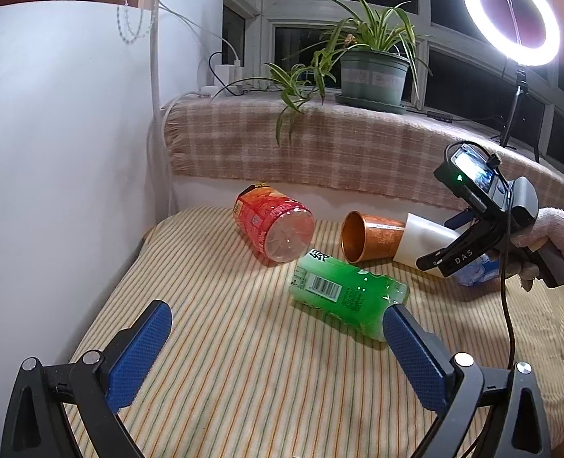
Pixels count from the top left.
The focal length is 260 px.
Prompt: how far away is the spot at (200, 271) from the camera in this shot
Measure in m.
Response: about 0.321 m

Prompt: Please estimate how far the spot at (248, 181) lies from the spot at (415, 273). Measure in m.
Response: about 0.306 m

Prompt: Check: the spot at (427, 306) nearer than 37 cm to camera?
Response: yes

